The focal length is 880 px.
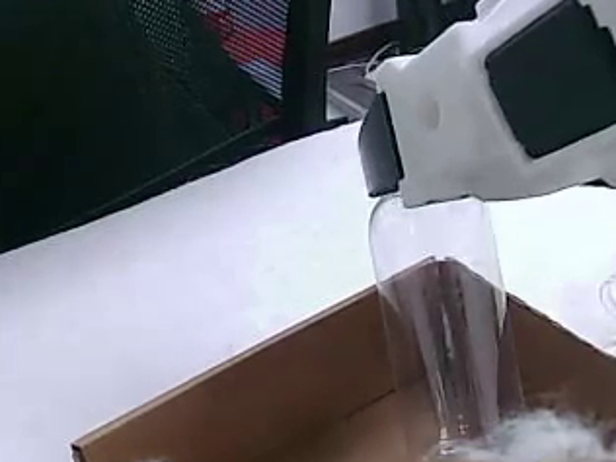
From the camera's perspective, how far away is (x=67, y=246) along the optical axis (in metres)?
0.467

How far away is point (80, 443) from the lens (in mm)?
270

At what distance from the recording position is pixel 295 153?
52.2cm

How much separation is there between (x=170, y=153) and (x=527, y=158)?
0.509 meters

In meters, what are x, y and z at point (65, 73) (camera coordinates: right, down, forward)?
(-0.162, -0.105, 0.587)

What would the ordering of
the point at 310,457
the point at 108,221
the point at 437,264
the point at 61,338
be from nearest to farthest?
the point at 437,264 < the point at 310,457 < the point at 61,338 < the point at 108,221

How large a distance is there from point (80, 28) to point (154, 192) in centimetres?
14.8

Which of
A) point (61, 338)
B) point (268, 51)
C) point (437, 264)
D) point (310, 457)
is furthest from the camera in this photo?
point (268, 51)

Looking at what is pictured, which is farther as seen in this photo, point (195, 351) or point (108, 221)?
point (108, 221)

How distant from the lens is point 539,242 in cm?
41.5

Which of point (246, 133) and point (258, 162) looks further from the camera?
point (246, 133)

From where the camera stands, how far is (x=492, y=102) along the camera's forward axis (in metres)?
0.188

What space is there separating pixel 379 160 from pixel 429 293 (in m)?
0.054

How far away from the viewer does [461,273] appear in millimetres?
263

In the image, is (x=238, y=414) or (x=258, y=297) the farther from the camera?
(x=258, y=297)

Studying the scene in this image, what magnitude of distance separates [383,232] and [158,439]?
10.2cm

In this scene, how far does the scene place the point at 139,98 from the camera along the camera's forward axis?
63.1 cm

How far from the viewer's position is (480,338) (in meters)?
0.272

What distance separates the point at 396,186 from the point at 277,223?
233mm

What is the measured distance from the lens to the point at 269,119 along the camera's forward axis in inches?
27.98

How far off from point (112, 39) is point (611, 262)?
0.355 meters

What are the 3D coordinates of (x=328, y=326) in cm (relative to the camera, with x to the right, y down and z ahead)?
(0.7, 3.4, 31.6)

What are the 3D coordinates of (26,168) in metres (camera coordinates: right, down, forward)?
(-0.201, -0.045, 0.621)
